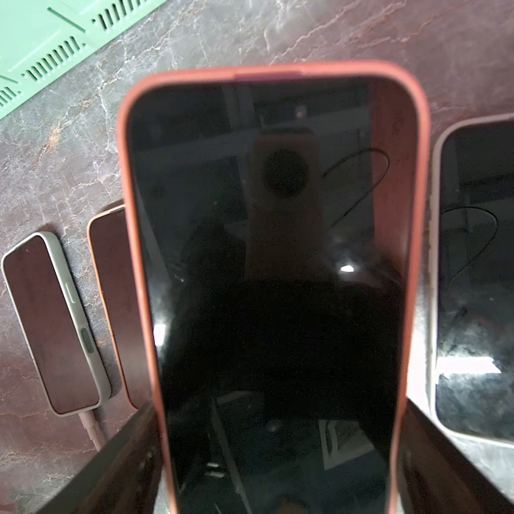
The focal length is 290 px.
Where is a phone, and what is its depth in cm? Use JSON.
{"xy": [63, 350], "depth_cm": 25.7}
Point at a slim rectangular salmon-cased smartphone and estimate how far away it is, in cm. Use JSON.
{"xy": [106, 225], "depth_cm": 22.5}
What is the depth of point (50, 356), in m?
0.264
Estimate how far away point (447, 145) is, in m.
0.145
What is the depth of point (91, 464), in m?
0.068
